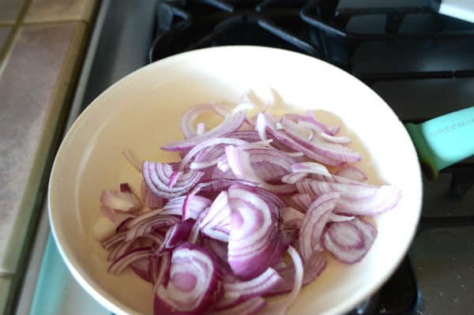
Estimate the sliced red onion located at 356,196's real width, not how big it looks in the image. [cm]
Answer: 2.0 centimeters.
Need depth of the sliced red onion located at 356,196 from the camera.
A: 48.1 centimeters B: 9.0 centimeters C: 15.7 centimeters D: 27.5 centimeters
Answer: A
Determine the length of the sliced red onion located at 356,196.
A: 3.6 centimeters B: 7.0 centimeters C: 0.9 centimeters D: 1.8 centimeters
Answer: B
